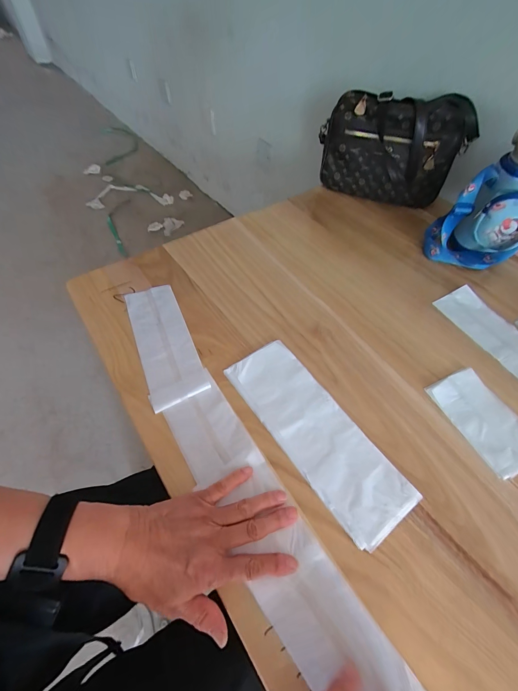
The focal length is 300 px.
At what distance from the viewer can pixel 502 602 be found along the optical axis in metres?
0.28

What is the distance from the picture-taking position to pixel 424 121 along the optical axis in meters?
0.54

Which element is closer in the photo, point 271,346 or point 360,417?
point 360,417

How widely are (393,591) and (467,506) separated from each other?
122 millimetres

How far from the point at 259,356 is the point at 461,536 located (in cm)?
29.7

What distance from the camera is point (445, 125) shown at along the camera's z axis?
53.0 centimetres

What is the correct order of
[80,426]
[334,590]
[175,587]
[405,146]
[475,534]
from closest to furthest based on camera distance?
[175,587], [334,590], [475,534], [405,146], [80,426]

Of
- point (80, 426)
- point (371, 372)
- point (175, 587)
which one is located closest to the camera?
point (175, 587)

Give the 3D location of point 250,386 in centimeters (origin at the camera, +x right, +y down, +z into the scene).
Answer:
(-1.2, 5.3, 39.7)

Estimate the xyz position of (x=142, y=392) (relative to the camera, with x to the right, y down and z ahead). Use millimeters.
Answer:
(-149, 61, 388)

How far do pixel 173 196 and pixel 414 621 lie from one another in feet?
5.63

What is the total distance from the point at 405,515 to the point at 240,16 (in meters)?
0.77

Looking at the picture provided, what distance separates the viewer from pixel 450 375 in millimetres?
416

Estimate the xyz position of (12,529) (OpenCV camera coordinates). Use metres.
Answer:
(-0.187, 0.139, 0.229)

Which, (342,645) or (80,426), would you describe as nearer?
(342,645)

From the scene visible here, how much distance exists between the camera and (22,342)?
107.8 cm

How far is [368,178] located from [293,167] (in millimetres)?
794

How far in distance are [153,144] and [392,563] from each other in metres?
2.10

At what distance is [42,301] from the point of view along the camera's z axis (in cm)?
115.8

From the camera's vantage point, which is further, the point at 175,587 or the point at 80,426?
the point at 80,426

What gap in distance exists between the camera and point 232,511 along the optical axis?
301 millimetres

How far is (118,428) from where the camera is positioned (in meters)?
0.90

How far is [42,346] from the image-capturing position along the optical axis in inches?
41.84
